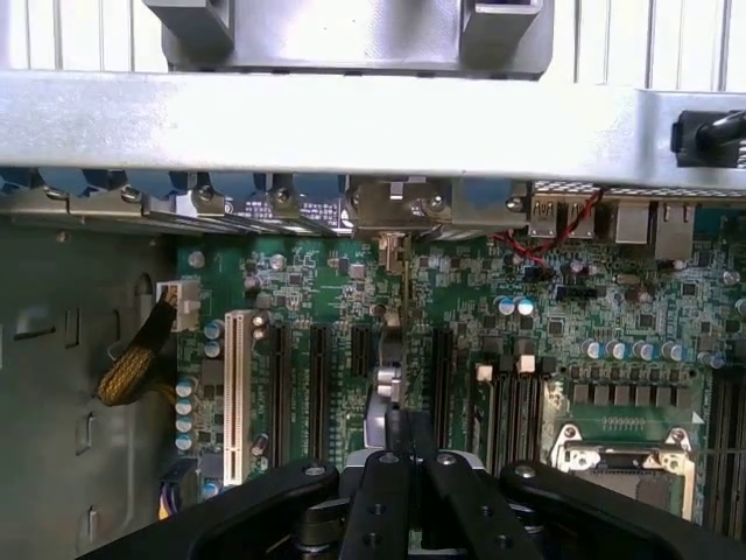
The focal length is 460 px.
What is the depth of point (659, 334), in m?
0.23
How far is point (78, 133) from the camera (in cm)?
7.9
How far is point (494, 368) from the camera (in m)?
0.22
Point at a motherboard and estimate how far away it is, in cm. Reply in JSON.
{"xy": [578, 361], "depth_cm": 23.2}
